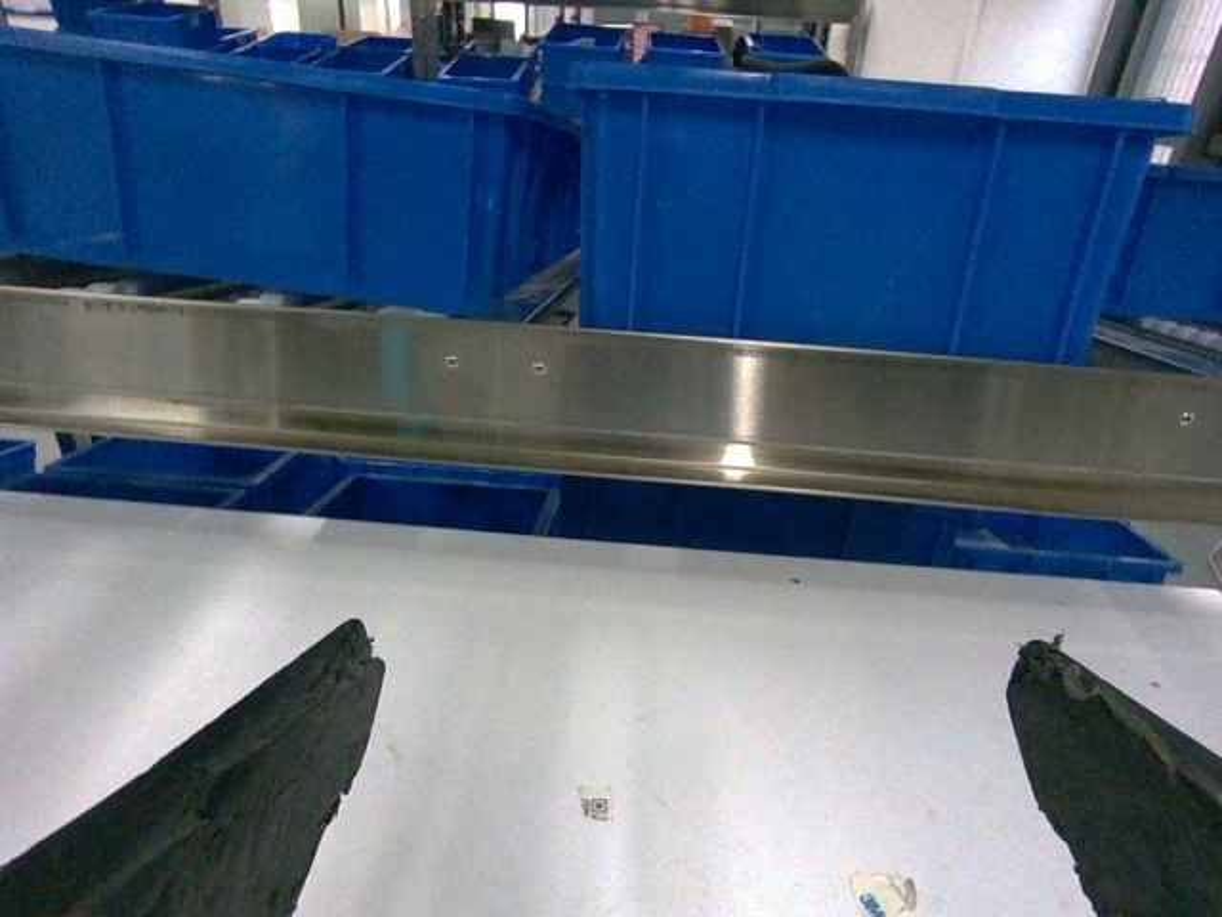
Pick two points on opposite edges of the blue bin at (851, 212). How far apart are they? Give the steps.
Real size ≈ 32.0 cm
Edge pixels: (584, 192), (1122, 233)
Size in pixels = √((1122 − 584)² + (233 − 192)²) = 540 px
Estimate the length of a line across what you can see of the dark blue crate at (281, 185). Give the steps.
Real size ≈ 16.9 cm
Edge pixels: (267, 286), (298, 67)
Size in pixels = √((298 − 267)² + (286 − 67)²) = 221 px
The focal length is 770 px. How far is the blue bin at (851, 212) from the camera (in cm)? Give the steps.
Distance = focal length × real size ÷ size in pixels = 770 × 32.0 ÷ 540 = 45.6 cm
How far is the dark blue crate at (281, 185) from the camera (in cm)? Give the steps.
Distance = focal length × real size ÷ size in pixels = 770 × 16.9 ÷ 221 = 58.9 cm
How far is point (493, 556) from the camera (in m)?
0.57
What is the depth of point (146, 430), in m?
0.52
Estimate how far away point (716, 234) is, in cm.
46.3
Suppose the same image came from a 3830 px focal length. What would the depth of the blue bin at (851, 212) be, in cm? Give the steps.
Distance = focal length × real size ÷ size in pixels = 3830 × 32.0 ÷ 540 = 227.0 cm
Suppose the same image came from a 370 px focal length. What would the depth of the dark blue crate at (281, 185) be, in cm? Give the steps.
Distance = focal length × real size ÷ size in pixels = 370 × 16.9 ÷ 221 = 28.3 cm
